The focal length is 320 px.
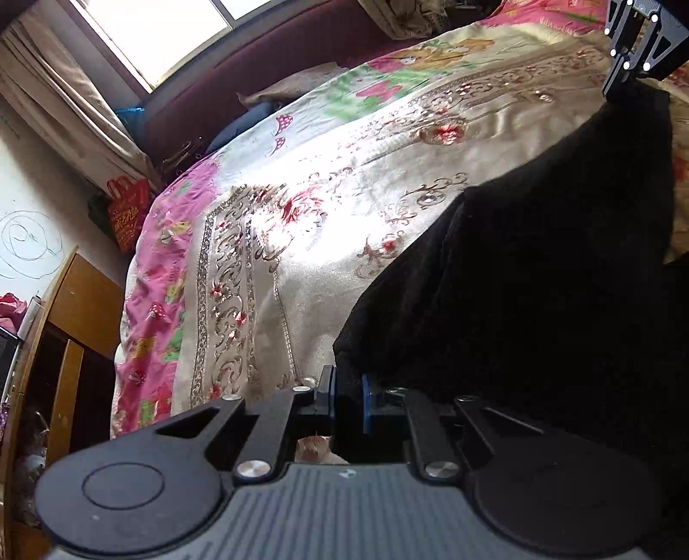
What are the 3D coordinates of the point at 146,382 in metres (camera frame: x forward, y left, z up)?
(0.450, 0.337, -0.141)

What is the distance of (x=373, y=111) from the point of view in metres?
0.61

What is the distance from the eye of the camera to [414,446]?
68mm

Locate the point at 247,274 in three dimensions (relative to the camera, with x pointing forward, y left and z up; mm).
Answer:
(446, 143, 34)

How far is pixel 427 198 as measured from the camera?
37.3 cm

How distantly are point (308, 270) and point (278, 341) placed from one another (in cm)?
8.7

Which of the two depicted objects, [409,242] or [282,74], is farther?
[282,74]

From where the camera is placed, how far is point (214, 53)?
1.41m

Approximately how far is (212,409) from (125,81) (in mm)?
2309

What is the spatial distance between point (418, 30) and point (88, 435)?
96.64 inches

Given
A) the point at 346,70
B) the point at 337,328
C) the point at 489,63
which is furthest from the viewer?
the point at 346,70

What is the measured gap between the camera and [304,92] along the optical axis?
4.382 ft

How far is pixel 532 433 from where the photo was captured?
0.228 feet

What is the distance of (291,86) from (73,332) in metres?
1.50

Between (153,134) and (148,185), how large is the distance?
333mm

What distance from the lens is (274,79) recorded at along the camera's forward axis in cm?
151.6

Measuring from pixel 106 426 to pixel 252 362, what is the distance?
0.84m

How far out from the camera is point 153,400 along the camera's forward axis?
41.2 centimetres

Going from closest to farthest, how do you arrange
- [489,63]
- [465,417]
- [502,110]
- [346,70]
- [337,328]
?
[465,417] < [337,328] < [502,110] < [489,63] < [346,70]

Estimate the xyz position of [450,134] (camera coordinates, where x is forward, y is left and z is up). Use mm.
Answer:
(437, -162, 257)

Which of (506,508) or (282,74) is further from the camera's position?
(282,74)

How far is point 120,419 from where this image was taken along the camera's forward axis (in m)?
0.42
